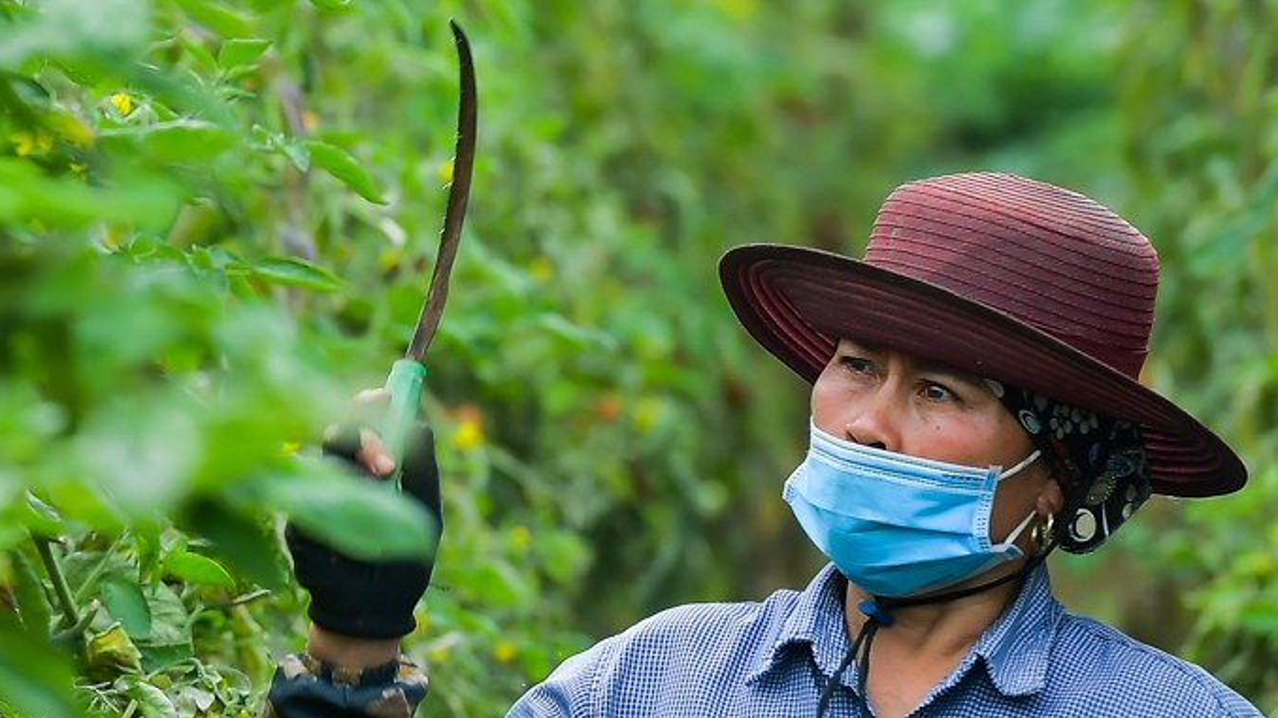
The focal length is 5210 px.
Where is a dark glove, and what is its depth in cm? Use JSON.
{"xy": [370, 577], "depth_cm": 303.0}
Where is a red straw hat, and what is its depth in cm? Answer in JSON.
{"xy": [988, 306], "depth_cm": 324.8}
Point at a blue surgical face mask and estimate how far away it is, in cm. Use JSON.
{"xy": [896, 513], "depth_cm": 323.5}
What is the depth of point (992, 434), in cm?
326.3
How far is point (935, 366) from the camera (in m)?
3.272
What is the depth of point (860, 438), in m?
3.282
